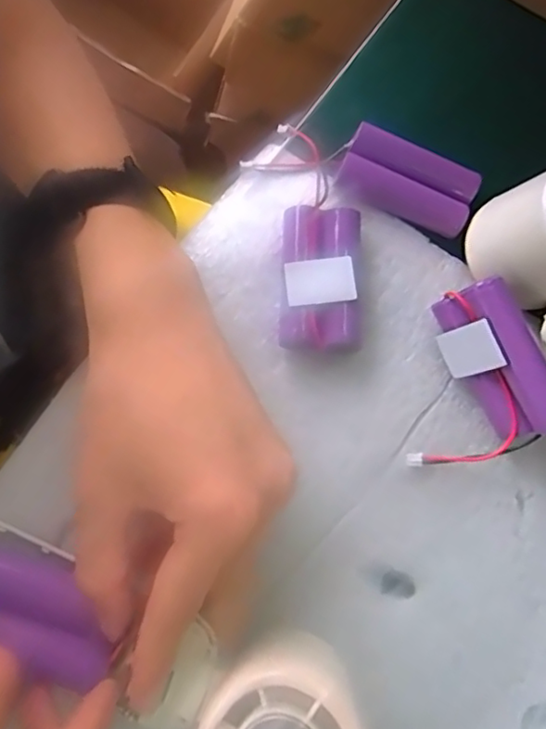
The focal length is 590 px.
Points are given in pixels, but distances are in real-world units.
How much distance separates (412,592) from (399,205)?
175mm

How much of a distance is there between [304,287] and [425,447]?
0.089 m

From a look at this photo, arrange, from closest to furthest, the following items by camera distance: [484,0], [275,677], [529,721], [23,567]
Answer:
[275,677] < [23,567] < [529,721] < [484,0]

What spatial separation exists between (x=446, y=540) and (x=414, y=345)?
0.279ft

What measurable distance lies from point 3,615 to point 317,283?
181 mm

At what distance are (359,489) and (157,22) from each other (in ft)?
2.896

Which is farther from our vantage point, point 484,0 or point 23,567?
point 484,0

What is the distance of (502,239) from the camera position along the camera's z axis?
259 millimetres

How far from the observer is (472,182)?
0.933 ft

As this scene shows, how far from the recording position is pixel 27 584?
0.231 metres

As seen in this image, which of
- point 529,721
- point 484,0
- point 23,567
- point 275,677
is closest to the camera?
point 275,677

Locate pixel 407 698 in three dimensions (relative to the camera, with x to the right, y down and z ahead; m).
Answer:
(0.054, 0.134, 0.259)

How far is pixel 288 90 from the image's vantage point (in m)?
0.605

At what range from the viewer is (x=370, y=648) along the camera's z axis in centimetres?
26.1

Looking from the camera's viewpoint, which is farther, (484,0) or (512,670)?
(484,0)

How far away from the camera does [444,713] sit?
260 mm

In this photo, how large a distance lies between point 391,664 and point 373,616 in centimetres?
1.9

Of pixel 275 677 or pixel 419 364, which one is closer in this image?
pixel 275 677

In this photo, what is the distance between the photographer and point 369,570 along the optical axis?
0.266 metres

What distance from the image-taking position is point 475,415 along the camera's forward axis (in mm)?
275

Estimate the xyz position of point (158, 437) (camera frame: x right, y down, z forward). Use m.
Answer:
(-0.038, 0.023, 0.197)

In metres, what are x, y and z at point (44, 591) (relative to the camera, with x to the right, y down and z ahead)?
(-0.088, 0.086, 0.231)

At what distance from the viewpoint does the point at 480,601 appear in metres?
0.267
